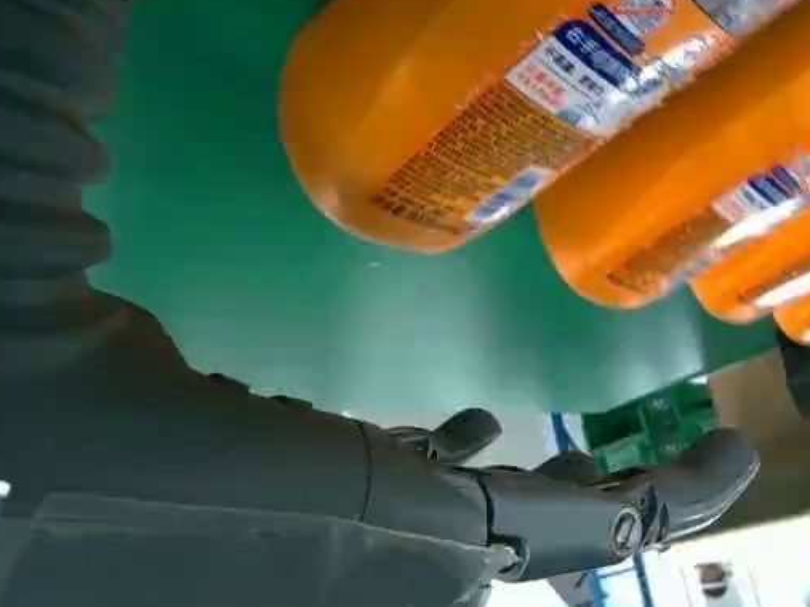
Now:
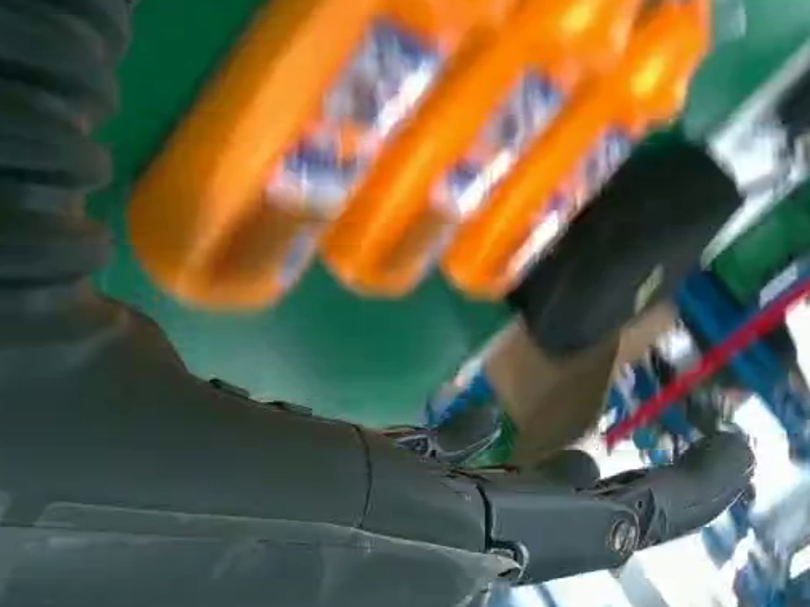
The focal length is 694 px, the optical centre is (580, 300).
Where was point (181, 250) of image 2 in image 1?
[593, 238]
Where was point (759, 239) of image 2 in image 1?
out of view
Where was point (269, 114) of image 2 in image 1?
[760, 128]
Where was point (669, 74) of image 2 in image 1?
out of view
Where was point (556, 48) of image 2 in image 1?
out of view
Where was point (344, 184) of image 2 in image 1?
[782, 216]
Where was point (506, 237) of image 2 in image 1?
out of view
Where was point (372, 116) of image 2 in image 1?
out of view
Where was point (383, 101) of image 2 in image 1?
out of view
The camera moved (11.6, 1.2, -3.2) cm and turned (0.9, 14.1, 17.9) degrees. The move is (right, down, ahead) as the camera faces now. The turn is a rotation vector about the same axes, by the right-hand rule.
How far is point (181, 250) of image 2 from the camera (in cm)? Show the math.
In image 1: (593, 238)
Lens distortion: small
Without the rotation = (593, 238) rotated by (-0.9, -14.1, -17.9) degrees = (404, 273)
Shift in x = 404 - 181 = 223 px
Pixels from centre = 404 - 580 = -176 px
Depth = (focal length * move right - pixels from centre * move ahead) / shift = (694 * 11.6 - (-176) * (-3.2)) / 223 = (8050.4 - 563.2) / 223 = 7487.2 / 223 = 33.6 cm
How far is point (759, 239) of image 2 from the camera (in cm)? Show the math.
In image 1: out of view, so can't triangulate
Depth by eye ~ 243.2 cm
